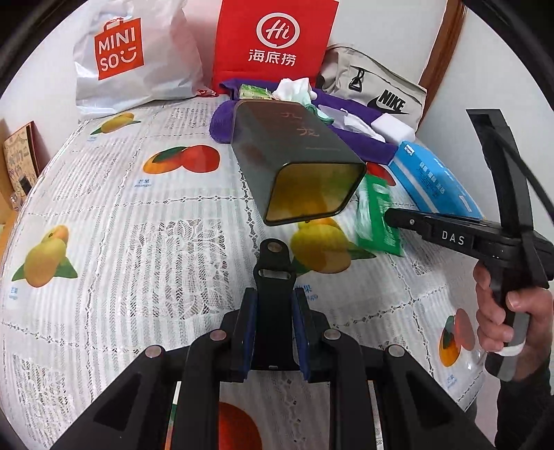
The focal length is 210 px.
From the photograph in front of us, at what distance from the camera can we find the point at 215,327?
11.5 centimetres

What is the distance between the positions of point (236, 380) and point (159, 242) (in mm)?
115

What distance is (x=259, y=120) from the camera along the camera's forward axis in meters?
0.15

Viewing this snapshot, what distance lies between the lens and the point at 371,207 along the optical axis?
8.30 inches

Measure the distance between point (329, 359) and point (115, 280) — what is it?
0.453 ft

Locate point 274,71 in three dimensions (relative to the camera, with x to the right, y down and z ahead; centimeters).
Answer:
(0.2, -34.3, 33.4)

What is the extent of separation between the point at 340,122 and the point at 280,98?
10.9 centimetres

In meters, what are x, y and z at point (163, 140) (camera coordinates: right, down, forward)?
(-0.135, -0.123, 0.216)

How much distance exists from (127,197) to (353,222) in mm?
213

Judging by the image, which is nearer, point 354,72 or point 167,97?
point 167,97

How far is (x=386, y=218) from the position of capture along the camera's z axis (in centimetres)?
20.0

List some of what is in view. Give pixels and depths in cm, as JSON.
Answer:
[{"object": "black clip", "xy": [274, 273], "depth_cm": 13.8}]

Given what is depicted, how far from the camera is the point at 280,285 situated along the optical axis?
0.13 meters

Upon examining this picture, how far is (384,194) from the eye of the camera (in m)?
0.23

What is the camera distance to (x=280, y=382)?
0.10 m

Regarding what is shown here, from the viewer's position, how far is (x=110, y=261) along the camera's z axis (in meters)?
0.12

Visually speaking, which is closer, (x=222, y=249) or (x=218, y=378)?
(x=218, y=378)
